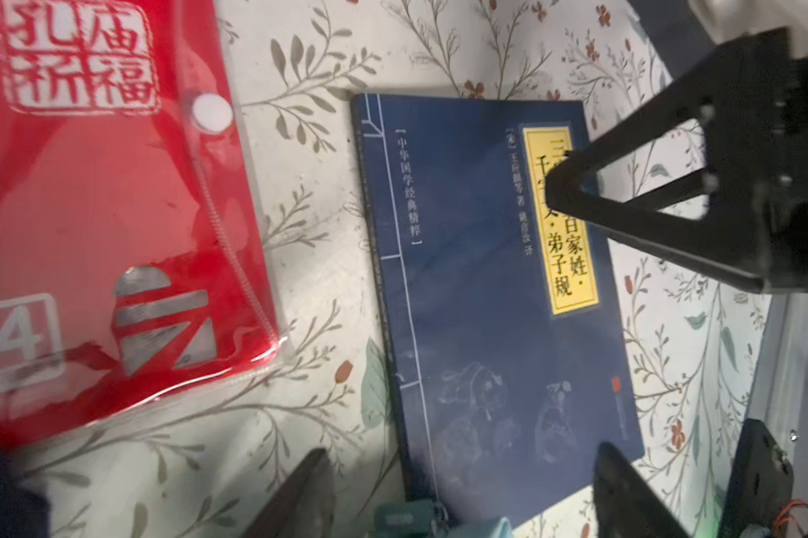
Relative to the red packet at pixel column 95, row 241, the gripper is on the right.
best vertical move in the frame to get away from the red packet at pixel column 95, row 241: down
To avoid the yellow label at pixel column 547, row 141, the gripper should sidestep left.
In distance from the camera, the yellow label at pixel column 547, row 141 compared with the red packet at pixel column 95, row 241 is farther.
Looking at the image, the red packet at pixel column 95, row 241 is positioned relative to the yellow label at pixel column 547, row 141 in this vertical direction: down.
